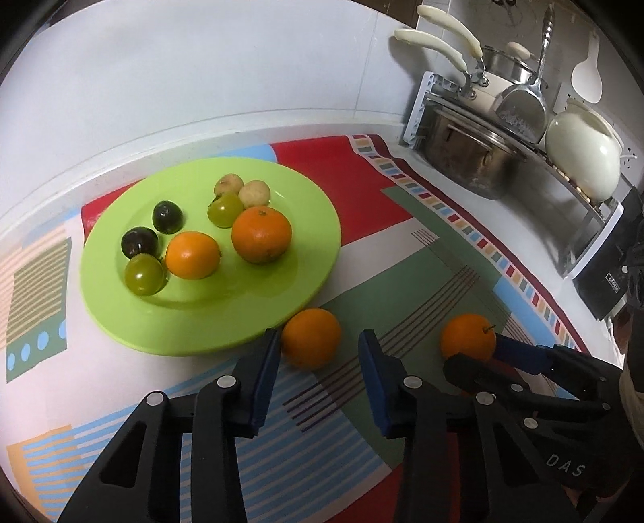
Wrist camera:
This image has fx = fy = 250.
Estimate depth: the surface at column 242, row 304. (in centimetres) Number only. 14.0
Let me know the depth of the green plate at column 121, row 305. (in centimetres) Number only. 12.0
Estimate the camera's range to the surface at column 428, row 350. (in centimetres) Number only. 15.2
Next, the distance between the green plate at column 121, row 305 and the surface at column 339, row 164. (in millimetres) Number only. 285
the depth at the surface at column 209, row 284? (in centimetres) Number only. 15.5
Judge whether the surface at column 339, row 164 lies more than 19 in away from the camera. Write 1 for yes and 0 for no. 0
